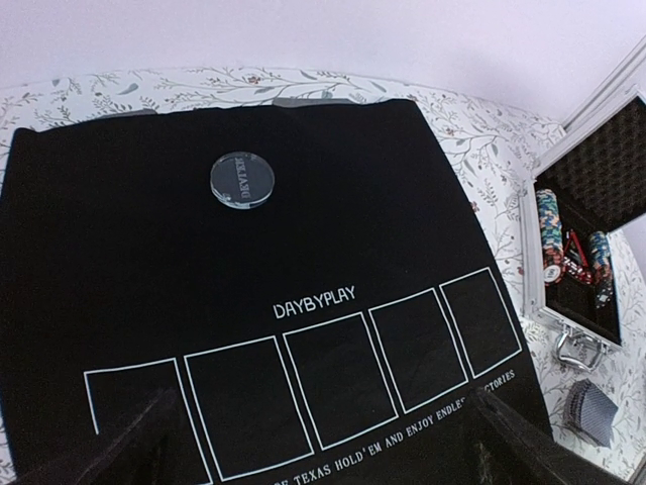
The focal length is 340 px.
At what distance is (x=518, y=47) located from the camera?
45.3cm

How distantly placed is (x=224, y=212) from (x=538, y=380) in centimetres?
36.2

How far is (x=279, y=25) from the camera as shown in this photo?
1.171ft

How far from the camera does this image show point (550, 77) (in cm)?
53.1

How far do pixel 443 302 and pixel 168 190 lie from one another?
27.3 cm

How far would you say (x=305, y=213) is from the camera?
12.35 inches

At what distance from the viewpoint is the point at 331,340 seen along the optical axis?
266 mm

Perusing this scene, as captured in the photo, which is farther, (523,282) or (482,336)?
(523,282)

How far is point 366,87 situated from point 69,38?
393mm

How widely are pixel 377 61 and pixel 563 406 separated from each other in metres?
0.52

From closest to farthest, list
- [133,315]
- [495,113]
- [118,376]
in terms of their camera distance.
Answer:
[118,376] < [133,315] < [495,113]

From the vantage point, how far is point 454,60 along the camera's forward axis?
1.530ft

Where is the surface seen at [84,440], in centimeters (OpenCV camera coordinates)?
(-16.3, 13.9, 17.1)

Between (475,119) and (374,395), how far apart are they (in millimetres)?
466

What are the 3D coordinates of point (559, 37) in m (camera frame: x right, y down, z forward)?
(0.425, -0.355, 0.435)

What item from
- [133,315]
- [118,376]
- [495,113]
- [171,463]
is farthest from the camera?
[495,113]

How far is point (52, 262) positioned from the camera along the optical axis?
0.721 ft

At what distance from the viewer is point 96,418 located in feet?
0.60

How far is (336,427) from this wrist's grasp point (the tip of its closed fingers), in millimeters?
167

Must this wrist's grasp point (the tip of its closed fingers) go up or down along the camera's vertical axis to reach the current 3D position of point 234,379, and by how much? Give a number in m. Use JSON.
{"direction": "down", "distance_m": 0.050}

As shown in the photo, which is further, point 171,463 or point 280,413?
point 280,413

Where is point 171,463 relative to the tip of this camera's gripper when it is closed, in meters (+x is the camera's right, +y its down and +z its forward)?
(-0.046, 0.016, -0.011)

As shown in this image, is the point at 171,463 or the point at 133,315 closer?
the point at 171,463

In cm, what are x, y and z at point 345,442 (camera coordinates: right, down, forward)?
(2.0, 15.4, 22.9)

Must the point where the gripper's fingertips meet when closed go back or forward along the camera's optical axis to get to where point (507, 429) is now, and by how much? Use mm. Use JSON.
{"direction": "back", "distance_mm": 27}

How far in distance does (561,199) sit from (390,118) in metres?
0.28

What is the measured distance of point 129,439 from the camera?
2.52 inches
